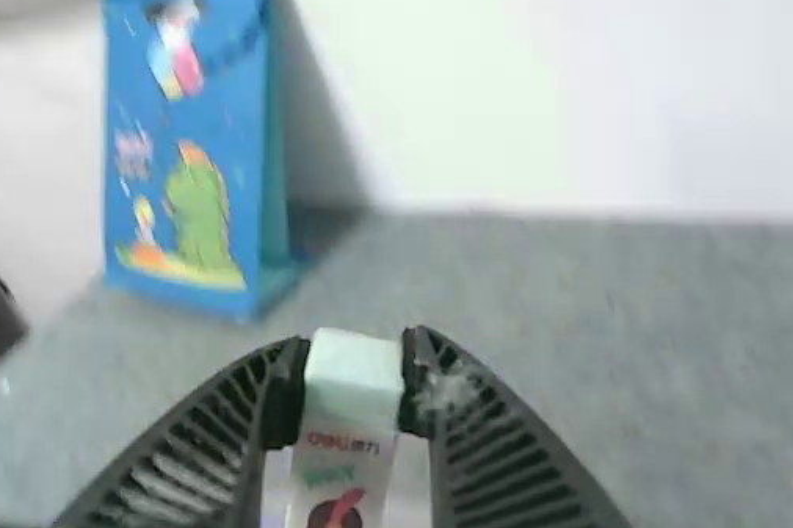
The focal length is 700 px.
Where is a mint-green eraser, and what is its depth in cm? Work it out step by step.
Position in the image: (348, 390)
Edge pixels: (292, 457), (391, 472)
Size in pixels = √((391 − 292)² + (472 − 457)²) = 100 px
Actual size ≈ 1.7 cm
Distance from the camera = focal length × actual size ÷ size in pixels = 700 × 1.7 ÷ 100 = 11.9 cm
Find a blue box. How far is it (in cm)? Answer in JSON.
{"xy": [199, 137], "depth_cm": 55.8}
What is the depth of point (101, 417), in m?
0.51
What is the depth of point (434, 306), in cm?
48.9
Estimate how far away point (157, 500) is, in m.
0.09
